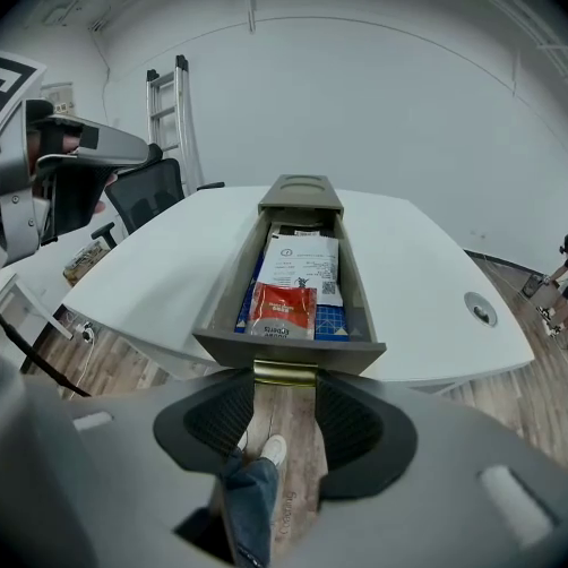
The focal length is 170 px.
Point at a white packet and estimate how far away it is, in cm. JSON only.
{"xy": [301, 261], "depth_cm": 17.8}
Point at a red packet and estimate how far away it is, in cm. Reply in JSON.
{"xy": [282, 309], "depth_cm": 14.4}
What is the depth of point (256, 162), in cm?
142.6
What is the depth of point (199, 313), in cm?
16.9
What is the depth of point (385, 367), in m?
0.130
